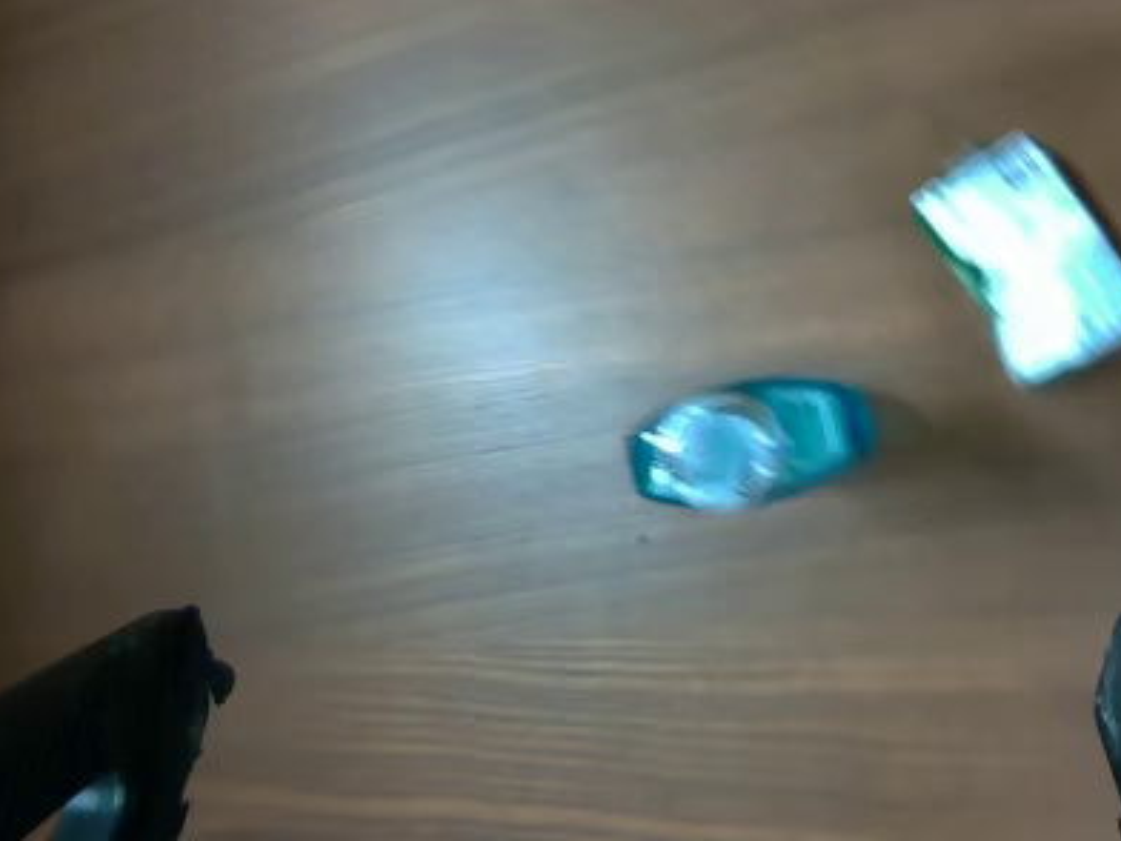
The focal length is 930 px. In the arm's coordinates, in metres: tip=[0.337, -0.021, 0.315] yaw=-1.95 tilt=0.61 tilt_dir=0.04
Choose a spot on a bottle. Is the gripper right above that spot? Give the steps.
Bottle: pixel (750, 441)
Going straight down, the gripper lands at: (859, 475)
Offset right in the image ~ -0.017 m
Offset up in the image ~ 0.019 m
Image right, in the arm's axes = (cos(yaw), sin(yaw)) = (cos(-1.95), sin(-1.95)) = (-0.370, -0.929)
Image up, in the arm's axes = (-sin(yaw), cos(yaw)) = (0.929, -0.370)
Move = offset right * image right + offset up * image up = -0.017 * (-0.370, -0.929) + 0.019 * (0.929, -0.370) = (0.024, 0.009) m
Target = tip + move = (0.337, -0.021) + (0.024, 0.009) = (0.361, -0.012) m
Length of the move = sqrt(0.024**2 + 0.009**2) = 0.026 m
Lined up (within 0.02 m)? 0.026 >= 0.02, so no
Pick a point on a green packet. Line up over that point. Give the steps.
Green packet: pixel (1022, 241)
Going straight down, the gripper lands at: (859, 475)
Offset right in the image ~ 0.066 m
Offset up in the image ~ 0.095 m
Image right, in the arm's axes = (cos(yaw), sin(yaw)) = (cos(-1.95), sin(-1.95)) = (-0.370, -0.929)
Image up, in the arm's axes = (-sin(yaw), cos(yaw)) = (0.929, -0.370)
Move = offset right * image right + offset up * image up = 0.066 * (-0.370, -0.929) + 0.095 * (0.929, -0.370) = (0.064, -0.096) m
Target = tip + move = (0.337, -0.021) + (0.064, -0.096) = (0.401, -0.117) m
Length of the move = sqrt(0.064**2 + (-0.096)**2) = 0.115 m
Already lined up (within 0.02 m)? 0.115 >= 0.02, so no
